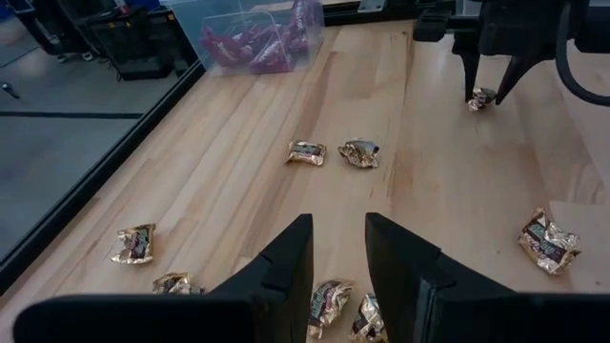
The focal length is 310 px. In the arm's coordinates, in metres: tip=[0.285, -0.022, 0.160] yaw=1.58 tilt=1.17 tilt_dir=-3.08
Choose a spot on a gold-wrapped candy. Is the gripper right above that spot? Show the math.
Gold-wrapped candy: pixel (549, 244)
Spot straight below the gripper: below the image
Offset right in the image ≈ 0.162 m
Offset up in the image ≈ 0.070 m
Image right, in the arm's axes = (cos(yaw), sin(yaw)) = (cos(1.58), sin(1.58)) = (-0.009, 1.000)
Image up, in the arm's axes = (-sin(yaw), cos(yaw)) = (-1.000, -0.009)
Move = offset right × image right + offset up × image up = 0.162 × (-0.009, 1.000) + 0.070 × (-1.000, -0.009) = (-0.071, 0.161) m
New position = tip + move = (0.285, -0.022) + (-0.071, 0.161) = (0.214, 0.139) m
Length of the move = √((-0.071)² + 0.161²) = 0.176 m
Lined up (within 0.02 m)? 0.176 ≥ 0.02, so no
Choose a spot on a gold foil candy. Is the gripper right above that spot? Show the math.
Gold foil candy: pixel (306, 151)
Spot straight below the gripper: below the image
Offset right in the image ≈ -0.031 m
Offset up in the image ≈ 0.224 m
Image right, in the arm's axes = (cos(yaw), sin(yaw)) = (cos(1.58), sin(1.58)) = (-0.009, 1.000)
Image up, in the arm's axes = (-sin(yaw), cos(yaw)) = (-1.000, -0.009)
Move = offset right × image right + offset up × image up = -0.031 × (-0.009, 1.000) + 0.224 × (-1.000, -0.009) = (-0.224, -0.033) m
New position = tip + move = (0.285, -0.022) + (-0.224, -0.033) = (0.061, -0.055) m
Length of the move = √((-0.224)² + (-0.033)²) = 0.226 m
Lined up (within 0.02 m)? 0.226 ≥ 0.02, so no
